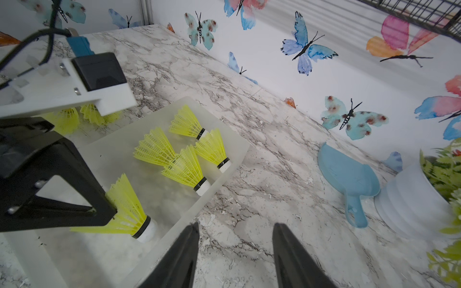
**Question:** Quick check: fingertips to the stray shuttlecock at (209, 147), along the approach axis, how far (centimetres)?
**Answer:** 18.8 cm.

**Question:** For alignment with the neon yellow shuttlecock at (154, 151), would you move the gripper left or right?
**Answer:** Left.

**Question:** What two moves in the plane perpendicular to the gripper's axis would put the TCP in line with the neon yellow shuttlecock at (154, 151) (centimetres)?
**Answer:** 12.2 cm to the left, 3.6 cm down.

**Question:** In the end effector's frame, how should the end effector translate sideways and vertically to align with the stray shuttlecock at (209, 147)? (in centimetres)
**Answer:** 4.2 cm to the left, 4.5 cm down.

